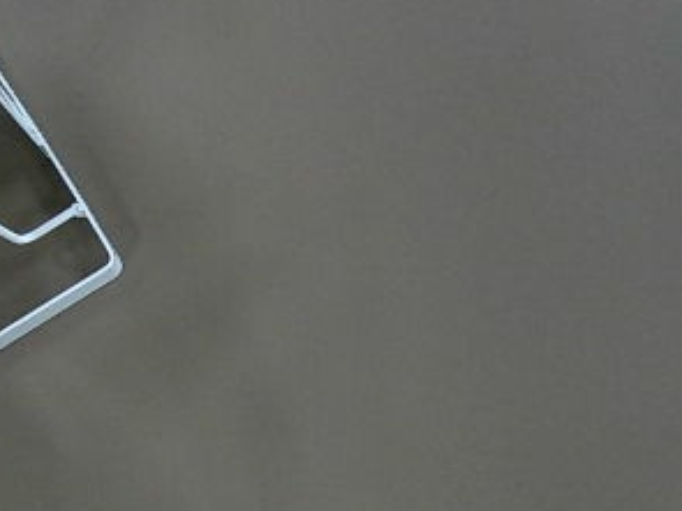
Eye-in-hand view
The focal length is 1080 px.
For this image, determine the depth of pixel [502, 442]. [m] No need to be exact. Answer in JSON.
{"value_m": 0.39}
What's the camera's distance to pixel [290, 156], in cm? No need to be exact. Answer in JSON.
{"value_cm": 42}
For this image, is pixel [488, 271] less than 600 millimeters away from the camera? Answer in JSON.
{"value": true}
